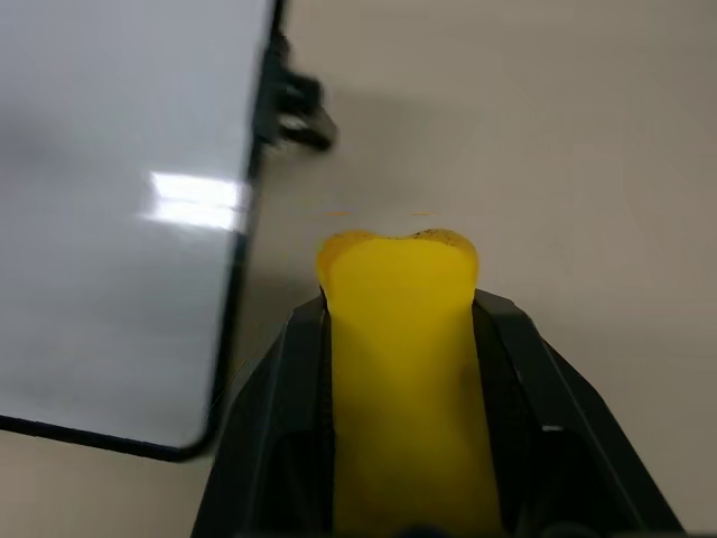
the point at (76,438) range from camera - 143 mm
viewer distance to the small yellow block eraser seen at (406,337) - 83 mm
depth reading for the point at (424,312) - 86 mm
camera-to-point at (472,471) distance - 74 mm
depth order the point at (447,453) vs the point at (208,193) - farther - the point at (208,193)
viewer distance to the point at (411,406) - 78 mm
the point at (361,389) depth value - 79 mm
